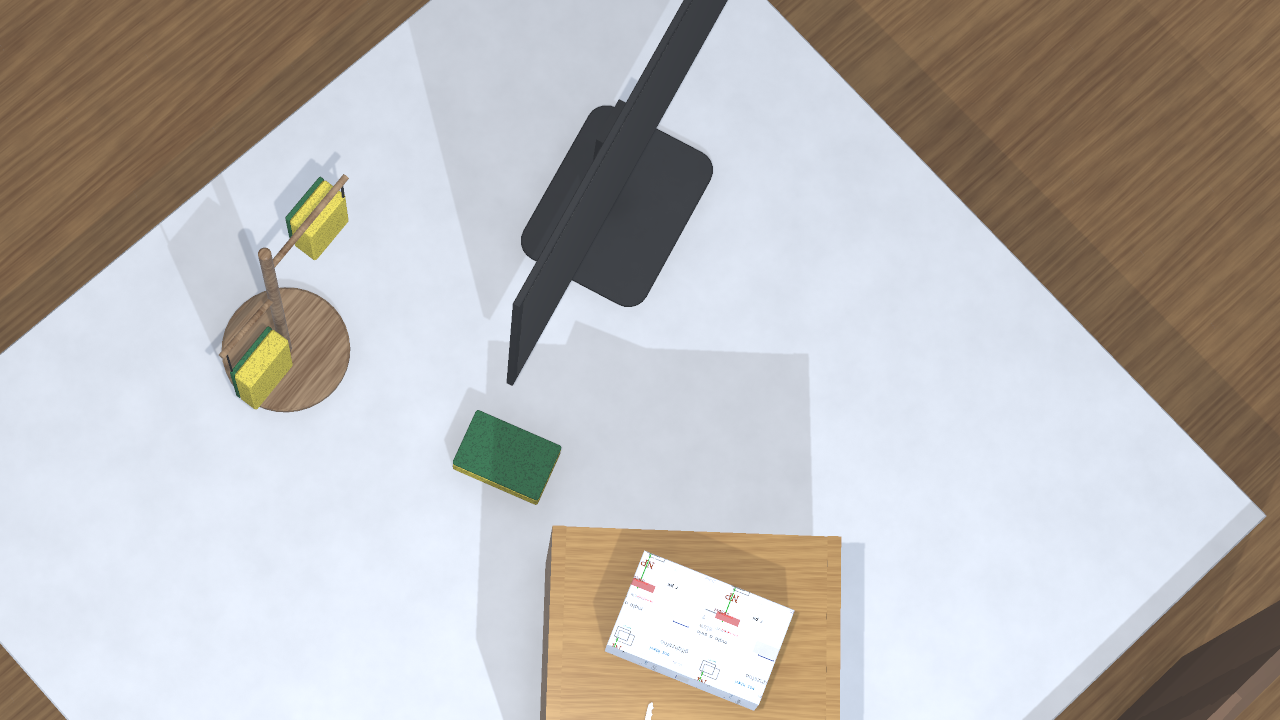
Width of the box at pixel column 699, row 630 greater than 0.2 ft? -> yep
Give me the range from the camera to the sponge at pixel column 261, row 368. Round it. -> 10 ft
